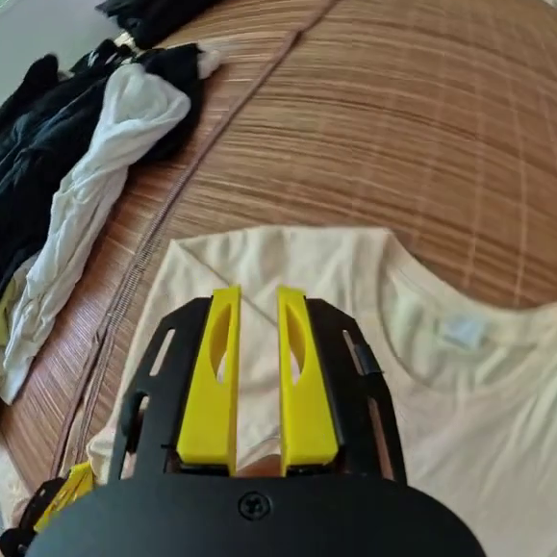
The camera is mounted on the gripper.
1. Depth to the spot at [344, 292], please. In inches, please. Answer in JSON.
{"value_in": 9.8}
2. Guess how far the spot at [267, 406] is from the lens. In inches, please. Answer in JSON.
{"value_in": 9.3}
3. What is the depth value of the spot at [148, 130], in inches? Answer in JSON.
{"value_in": 13.4}
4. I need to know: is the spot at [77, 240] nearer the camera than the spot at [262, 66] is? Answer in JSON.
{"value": true}
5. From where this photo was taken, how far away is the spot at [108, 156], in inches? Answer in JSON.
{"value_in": 12.8}
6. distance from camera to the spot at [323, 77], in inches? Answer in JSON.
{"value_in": 14.3}
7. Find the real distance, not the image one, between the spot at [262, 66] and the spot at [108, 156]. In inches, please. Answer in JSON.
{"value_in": 12.2}
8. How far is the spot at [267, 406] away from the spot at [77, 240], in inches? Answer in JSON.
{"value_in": 14.4}
